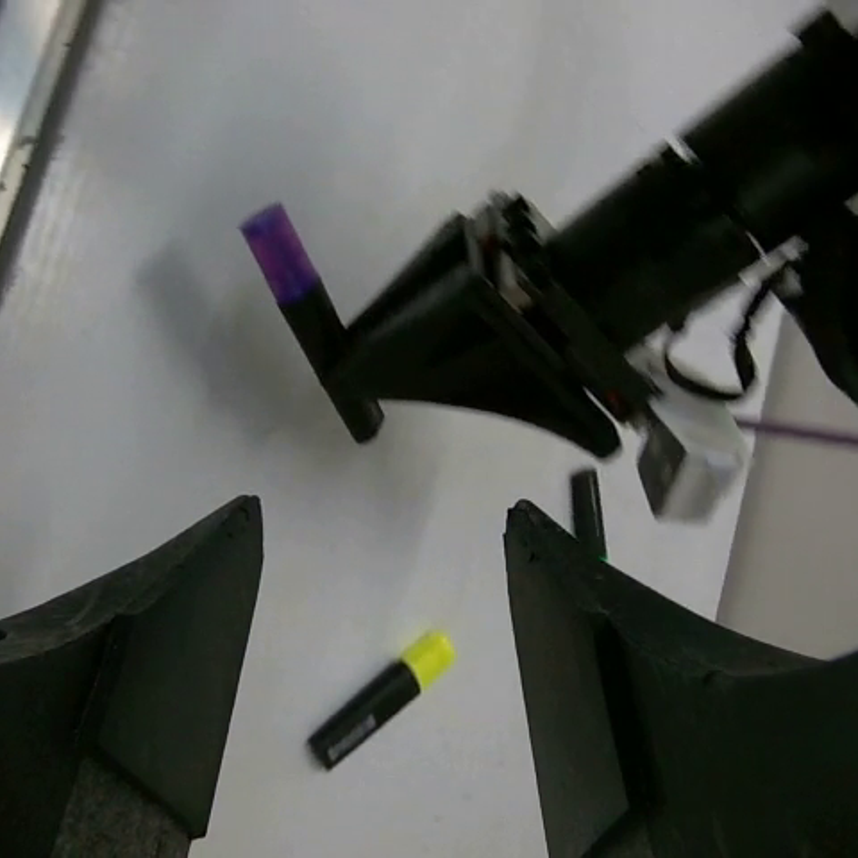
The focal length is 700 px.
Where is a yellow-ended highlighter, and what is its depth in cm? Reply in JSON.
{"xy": [426, 660], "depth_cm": 43.4}
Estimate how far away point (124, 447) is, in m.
0.318
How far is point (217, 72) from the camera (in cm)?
32.9
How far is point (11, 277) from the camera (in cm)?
28.4
